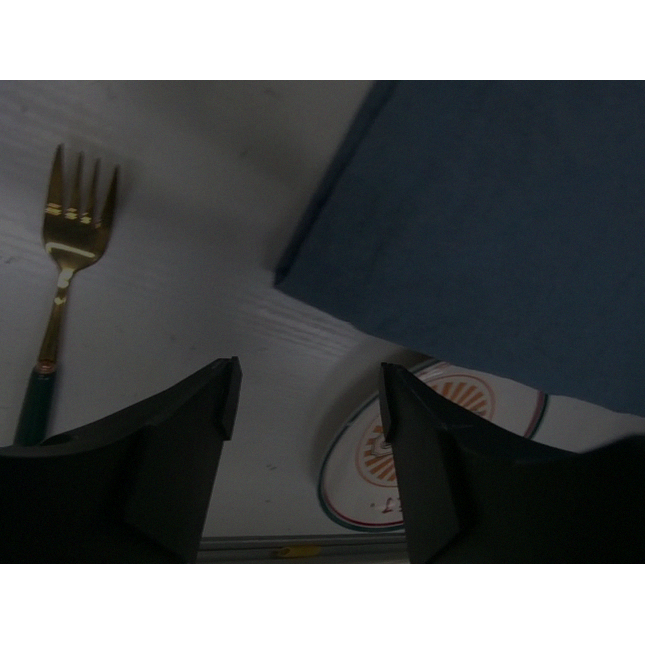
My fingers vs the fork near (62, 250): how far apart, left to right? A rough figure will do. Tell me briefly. Approximately 10 centimeters to the left.
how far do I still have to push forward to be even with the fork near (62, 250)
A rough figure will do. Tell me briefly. 4 centimeters along the approach axis.
